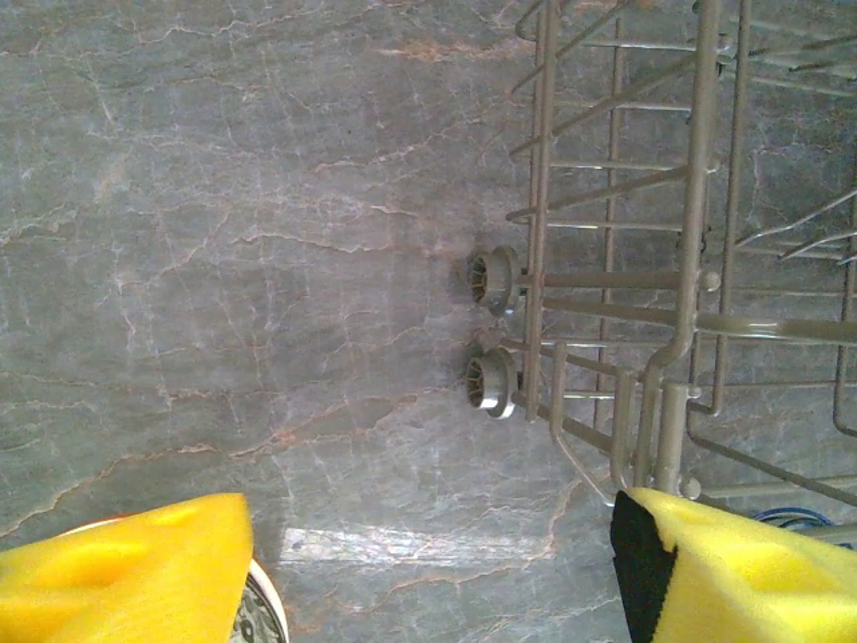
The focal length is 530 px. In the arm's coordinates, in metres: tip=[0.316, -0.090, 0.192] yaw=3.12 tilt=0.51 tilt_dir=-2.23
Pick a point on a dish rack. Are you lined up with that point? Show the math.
Dish rack: at (650, 402)
Spot straight below the gripper: (319, 376)
Gap right in the picture ≈ 0.074 m
Gap up in the picture ≈ 0.009 m (measured parallel to the ground, though from here the point appears below the landing spot)
Picture right, in the arm's axes = (cos(yaw), sin(yaw)) = (cos(3.12), sin(3.12)) = (-1.000, 0.022)
Picture up, in the arm's axes = (-sin(yaw), cos(yaw)) = (-0.022, -1.000)
Move = gap right · picture right + gap up · picture up = 0.074 · (-1.000, 0.022) + 0.009 · (-0.022, -1.000) = (-0.074, -0.007) m
Target = tip + move = (0.316, -0.090) + (-0.074, -0.007) = (0.242, -0.097) m
Length of the move = √((-0.074)² + (-0.007)²) = 0.074 m
Lined up (within 0.02 m)? 0.074 ≥ 0.02, so no
